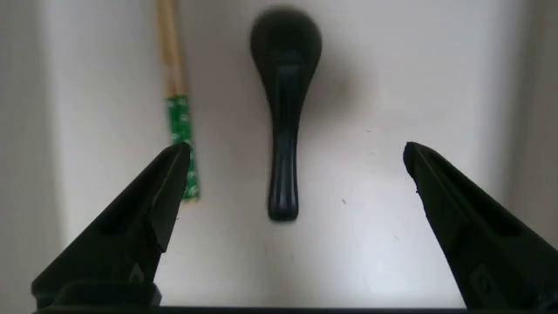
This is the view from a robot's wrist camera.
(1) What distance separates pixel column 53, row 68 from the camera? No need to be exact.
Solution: About 193 millimetres
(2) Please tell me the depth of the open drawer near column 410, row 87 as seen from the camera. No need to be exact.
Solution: About 189 millimetres
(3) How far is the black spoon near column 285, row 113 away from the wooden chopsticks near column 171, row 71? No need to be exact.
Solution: About 83 millimetres
